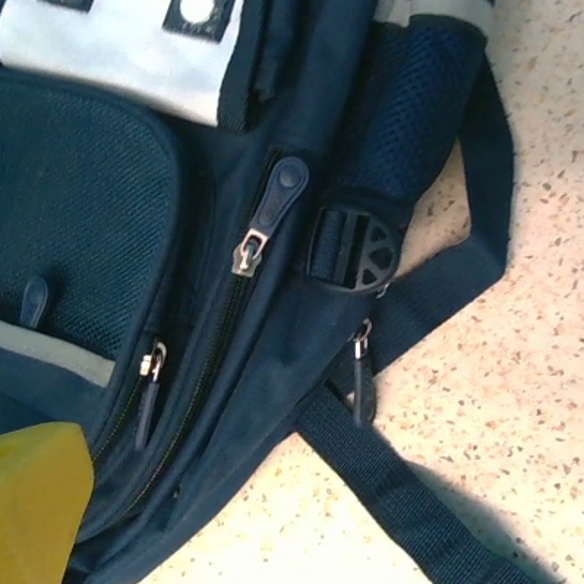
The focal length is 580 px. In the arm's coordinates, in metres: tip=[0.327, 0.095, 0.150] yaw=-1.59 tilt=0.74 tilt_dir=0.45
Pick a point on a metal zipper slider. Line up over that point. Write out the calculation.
Metal zipper slider: pixel (366, 400)
Where the gripper would land: (511, 390)
Gap right in the picture ≈ -0.057 m
Gap up in the picture ≈ -0.005 m
Picture right, in the arm's axes = (cos(yaw), sin(yaw)) = (cos(-1.59), sin(-1.59)) = (-0.019, -1.000)
Picture up, in the arm's axes = (-sin(yaw), cos(yaw)) = (1.000, -0.019)
Move = gap right · picture right + gap up · picture up = -0.057 · (-0.019, -1.000) + (-0.005) · (1.000, -0.019) = (-0.004, 0.057) m
Goal = tip + move = (0.327, 0.095) + (-0.004, 0.057) = (0.323, 0.152) m
Length of the move = √((-0.004)² + 0.057²) = 0.057 m
Lined up before the move (within 0.02 m)? 0.057 ≥ 0.02, so no
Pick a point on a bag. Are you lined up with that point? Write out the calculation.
Bag: pixel (167, 144)
Where the gripper would land: (511, 390)
Gap right in the picture ≈ -0.106 m
Gap up in the picture ≈ 0.089 m
Picture right, in the arm's axes = (cos(yaw), sin(yaw)) = (cos(-1.59), sin(-1.59)) = (-0.019, -1.000)
Picture up, in the arm's axes = (-sin(yaw), cos(yaw)) = (1.000, -0.019)
Move = gap right · picture right + gap up · picture up = -0.106 · (-0.019, -1.000) + 0.089 · (1.000, -0.019) = (0.091, 0.104) m
Goal = tip + move = (0.327, 0.095) + (0.091, 0.104) = (0.418, 0.199) m
Length of the move = √(0.091² + 0.104²) = 0.138 m
Lined up (within 0.02 m)? 0.138 ≥ 0.02, so no
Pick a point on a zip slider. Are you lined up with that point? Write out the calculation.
Zip slider: pixel (289, 180)
Where the gripper would land: (511, 390)
Gap right in the picture ≈ -0.064 m
Gap up in the picture ≈ 0.075 m
Picture right, in the arm's axes = (cos(yaw), sin(yaw)) = (cos(-1.59), sin(-1.59)) = (-0.019, -1.000)
Picture up, in the arm's axes = (-sin(yaw), cos(yaw)) = (1.000, -0.019)
Move = gap right · picture right + gap up · picture up = -0.064 · (-0.019, -1.000) + 0.075 · (1.000, -0.019) = (0.076, 0.063) m
Goal = tip + move = (0.327, 0.095) + (0.076, 0.063) = (0.403, 0.158) m
Length of the move = √(0.076² + 0.063²) = 0.099 m
Lined up (within 0.02 m)? 0.099 ≥ 0.02, so no
